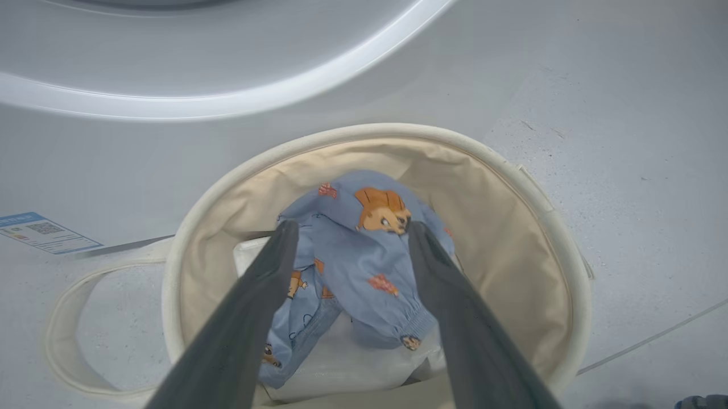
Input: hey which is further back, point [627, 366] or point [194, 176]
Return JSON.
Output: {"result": "point [627, 366]"}
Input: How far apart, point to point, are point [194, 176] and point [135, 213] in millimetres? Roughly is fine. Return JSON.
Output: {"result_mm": 121}
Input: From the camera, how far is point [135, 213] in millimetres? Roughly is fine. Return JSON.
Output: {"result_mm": 358}
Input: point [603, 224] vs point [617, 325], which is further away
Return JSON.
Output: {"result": "point [603, 224]"}
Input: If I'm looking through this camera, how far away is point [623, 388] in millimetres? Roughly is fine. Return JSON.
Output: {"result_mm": 420}
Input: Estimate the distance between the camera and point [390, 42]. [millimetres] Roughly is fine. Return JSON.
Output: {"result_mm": 232}
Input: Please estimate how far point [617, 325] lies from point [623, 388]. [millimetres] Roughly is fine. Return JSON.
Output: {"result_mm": 103}
